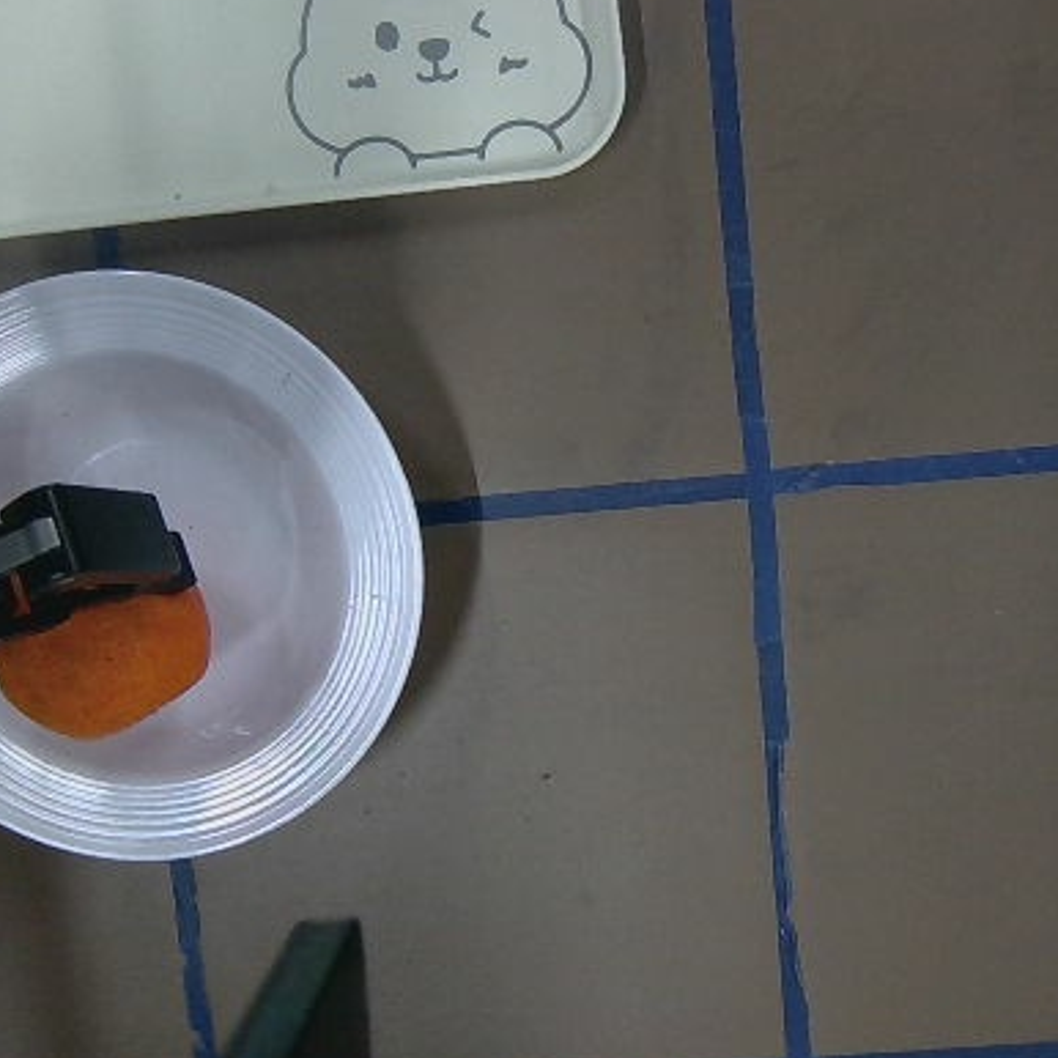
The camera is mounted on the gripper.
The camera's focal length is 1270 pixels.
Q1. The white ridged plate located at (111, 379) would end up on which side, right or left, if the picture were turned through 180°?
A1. Right

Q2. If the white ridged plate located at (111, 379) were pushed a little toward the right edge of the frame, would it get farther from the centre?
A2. No

